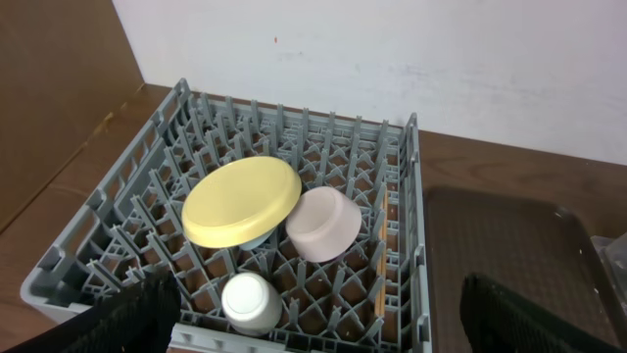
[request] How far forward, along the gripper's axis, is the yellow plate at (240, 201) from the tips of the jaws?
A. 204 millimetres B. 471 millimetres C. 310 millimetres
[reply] C
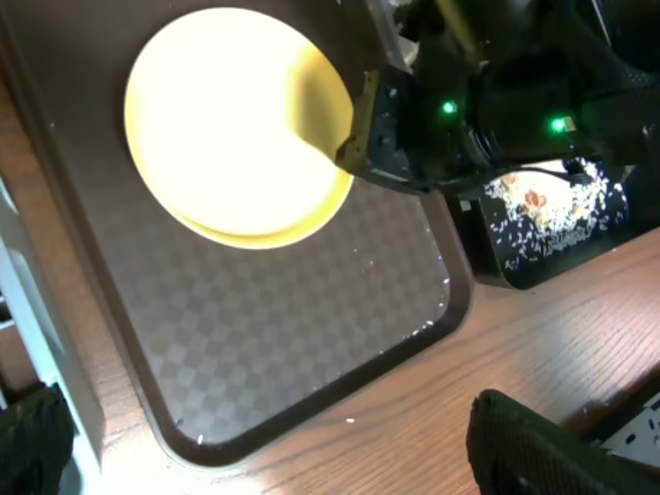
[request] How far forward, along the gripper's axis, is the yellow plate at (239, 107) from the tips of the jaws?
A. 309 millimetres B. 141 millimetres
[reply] A
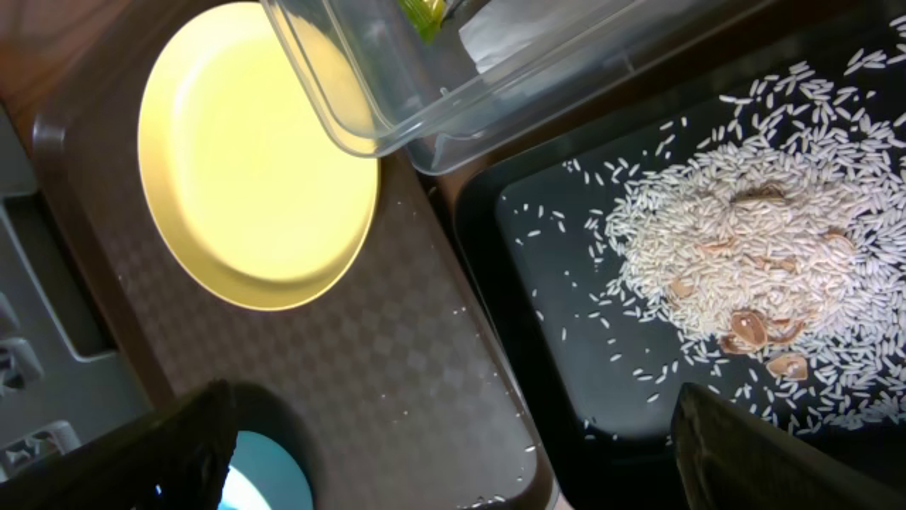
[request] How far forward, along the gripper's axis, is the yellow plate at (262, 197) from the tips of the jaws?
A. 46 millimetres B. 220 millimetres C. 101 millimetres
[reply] B
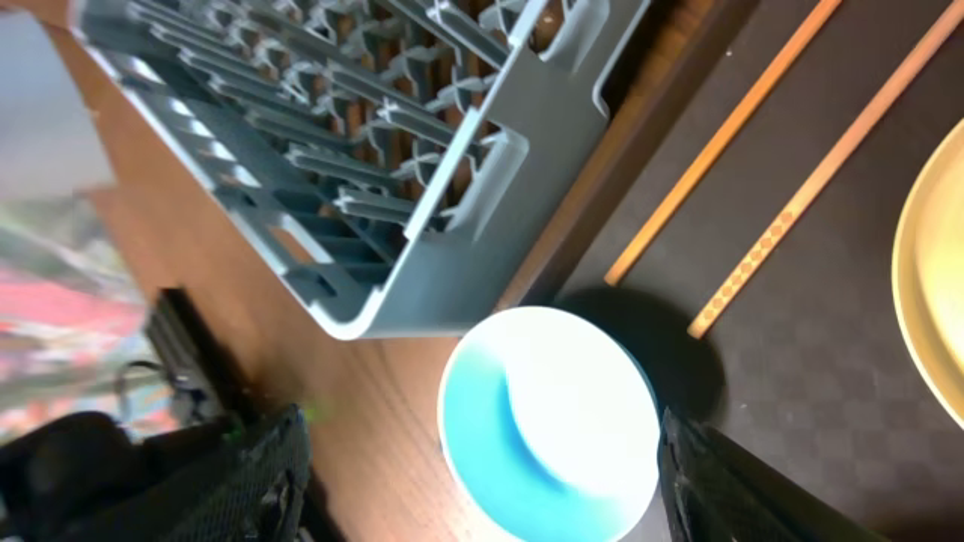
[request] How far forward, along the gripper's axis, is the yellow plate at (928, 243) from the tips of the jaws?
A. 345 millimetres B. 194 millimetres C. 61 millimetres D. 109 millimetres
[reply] D
